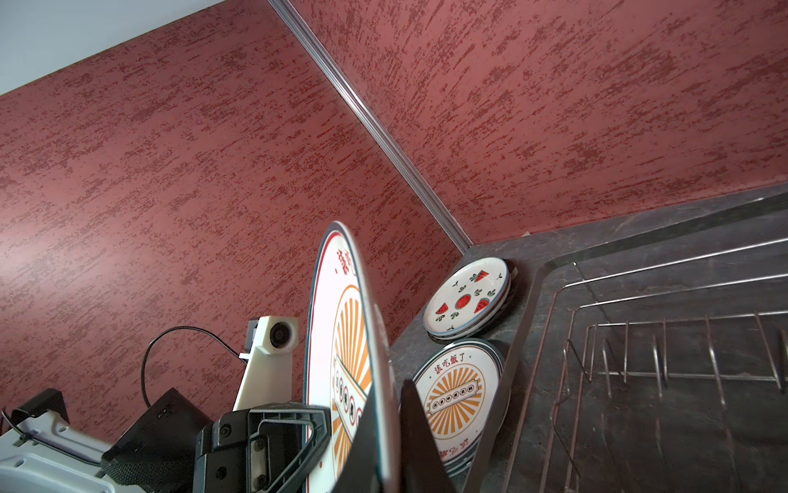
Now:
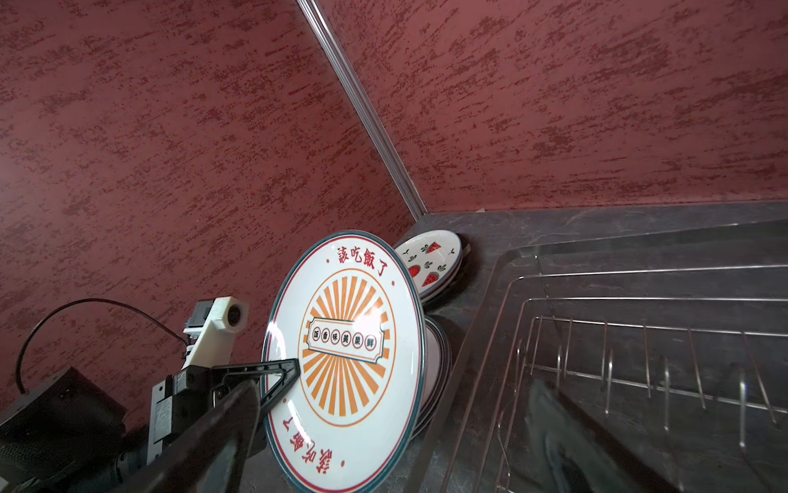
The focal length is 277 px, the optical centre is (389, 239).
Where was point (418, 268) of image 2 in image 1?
[468, 297]
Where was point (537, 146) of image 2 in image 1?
[568, 164]
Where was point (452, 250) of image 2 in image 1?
[499, 275]
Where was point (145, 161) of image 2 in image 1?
[234, 235]
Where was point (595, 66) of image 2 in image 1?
[604, 84]
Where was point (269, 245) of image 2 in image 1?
hidden
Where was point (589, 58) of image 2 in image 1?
[597, 78]
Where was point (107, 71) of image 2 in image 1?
[209, 174]
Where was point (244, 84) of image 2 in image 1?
[303, 163]
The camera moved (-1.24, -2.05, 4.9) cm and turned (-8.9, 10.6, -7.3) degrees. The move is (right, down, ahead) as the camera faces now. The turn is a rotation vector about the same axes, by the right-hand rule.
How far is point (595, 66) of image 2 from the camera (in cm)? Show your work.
Same point in image 1: (604, 84)
Lens distortion: small, but non-square pixels can throw off triangulation
Estimated depth ≈ 37.5 cm
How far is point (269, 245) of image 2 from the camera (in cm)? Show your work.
Same point in image 1: hidden, so can't triangulate
Estimated depth ≈ 66.1 cm
